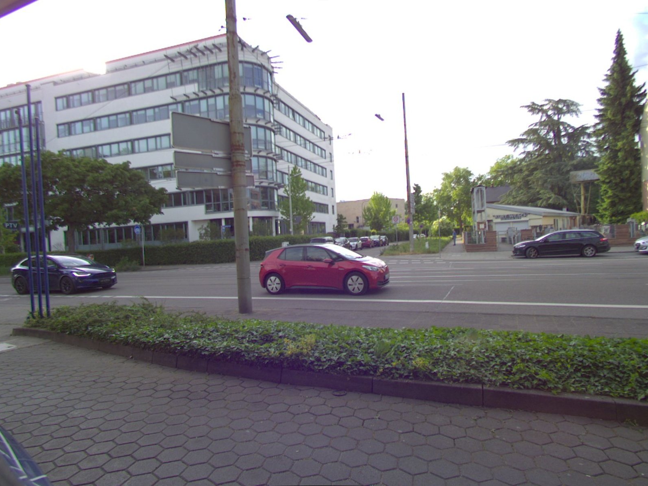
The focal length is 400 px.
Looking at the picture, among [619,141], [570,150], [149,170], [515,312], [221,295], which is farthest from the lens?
[570,150]

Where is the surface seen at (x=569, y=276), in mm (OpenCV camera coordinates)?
(8155, 1074, 13394)

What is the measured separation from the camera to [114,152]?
150 feet

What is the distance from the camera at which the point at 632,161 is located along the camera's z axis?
37225mm

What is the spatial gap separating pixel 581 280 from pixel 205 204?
36.3 m

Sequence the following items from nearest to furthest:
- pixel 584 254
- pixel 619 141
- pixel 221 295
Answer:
pixel 221 295 < pixel 584 254 < pixel 619 141

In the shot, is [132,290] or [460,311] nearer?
[460,311]

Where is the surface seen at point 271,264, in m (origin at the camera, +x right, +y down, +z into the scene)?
(-1.69, 0.67, 12.90)

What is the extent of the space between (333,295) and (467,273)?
6.60 m

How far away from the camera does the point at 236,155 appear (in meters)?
9.19

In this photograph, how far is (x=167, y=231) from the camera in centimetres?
4086

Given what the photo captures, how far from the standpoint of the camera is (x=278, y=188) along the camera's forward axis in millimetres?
44481

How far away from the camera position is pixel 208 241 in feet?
129

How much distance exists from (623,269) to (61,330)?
16.7 metres

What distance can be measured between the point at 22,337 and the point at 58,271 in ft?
35.4

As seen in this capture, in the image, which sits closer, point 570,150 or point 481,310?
point 481,310

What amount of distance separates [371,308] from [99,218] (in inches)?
1112

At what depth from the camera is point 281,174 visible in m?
52.4

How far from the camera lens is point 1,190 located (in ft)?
110

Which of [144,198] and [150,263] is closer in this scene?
[144,198]

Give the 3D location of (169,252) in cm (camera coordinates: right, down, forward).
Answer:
(-1288, 78, 3374)

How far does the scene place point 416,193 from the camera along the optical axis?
39.2 m

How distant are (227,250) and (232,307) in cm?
2134
